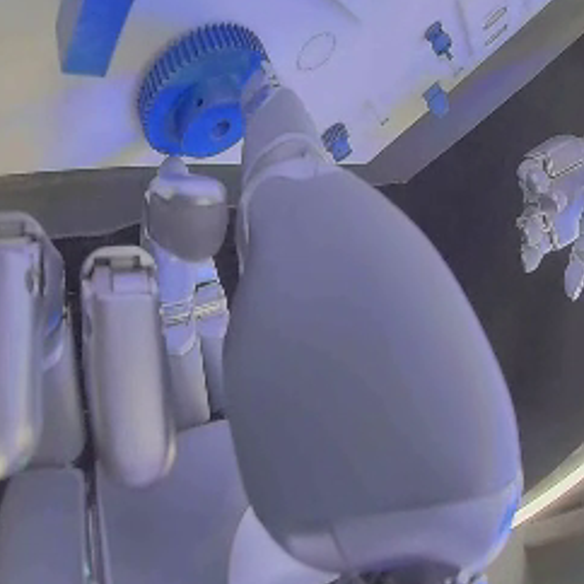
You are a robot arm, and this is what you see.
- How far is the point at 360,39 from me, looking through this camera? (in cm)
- 15.5 cm.
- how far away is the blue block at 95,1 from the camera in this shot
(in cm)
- 4.8 cm.
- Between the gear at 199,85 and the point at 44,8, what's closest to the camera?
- The point at 44,8.
